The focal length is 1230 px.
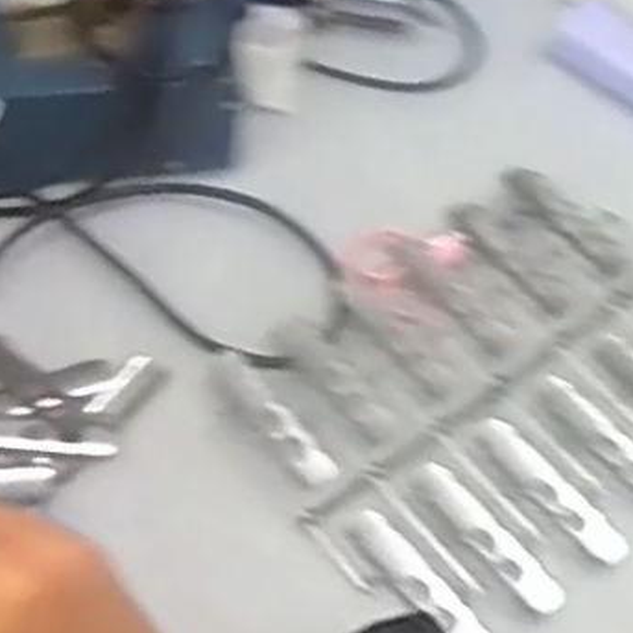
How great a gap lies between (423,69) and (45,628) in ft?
1.66

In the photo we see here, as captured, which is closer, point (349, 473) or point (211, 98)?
point (349, 473)

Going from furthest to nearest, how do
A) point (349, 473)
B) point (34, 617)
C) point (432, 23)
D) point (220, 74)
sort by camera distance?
1. point (432, 23)
2. point (220, 74)
3. point (349, 473)
4. point (34, 617)

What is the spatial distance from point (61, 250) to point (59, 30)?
0.355 ft

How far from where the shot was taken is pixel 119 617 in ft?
0.92

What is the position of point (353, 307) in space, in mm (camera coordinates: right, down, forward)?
(17, -4, 615)

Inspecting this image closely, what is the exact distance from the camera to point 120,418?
0.57 meters

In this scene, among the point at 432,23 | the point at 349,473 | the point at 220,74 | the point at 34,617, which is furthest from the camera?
the point at 432,23

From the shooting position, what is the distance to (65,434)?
562 millimetres

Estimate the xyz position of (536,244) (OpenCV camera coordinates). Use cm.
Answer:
(10.9, -3.6, 64.1)

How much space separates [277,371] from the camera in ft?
1.92

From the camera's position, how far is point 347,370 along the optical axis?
0.59 meters

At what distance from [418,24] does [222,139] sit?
150mm

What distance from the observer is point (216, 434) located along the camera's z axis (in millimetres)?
563

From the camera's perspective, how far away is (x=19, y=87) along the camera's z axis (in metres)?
0.60

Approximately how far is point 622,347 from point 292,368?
15.6 cm

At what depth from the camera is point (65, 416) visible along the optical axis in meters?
0.57

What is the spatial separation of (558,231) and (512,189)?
36mm

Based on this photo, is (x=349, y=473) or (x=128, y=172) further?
(x=128, y=172)

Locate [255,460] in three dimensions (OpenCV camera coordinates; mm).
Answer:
(-28, 65, 557)

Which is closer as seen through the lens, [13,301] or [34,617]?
[34,617]

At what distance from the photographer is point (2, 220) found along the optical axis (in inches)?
24.46

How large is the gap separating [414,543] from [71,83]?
276mm
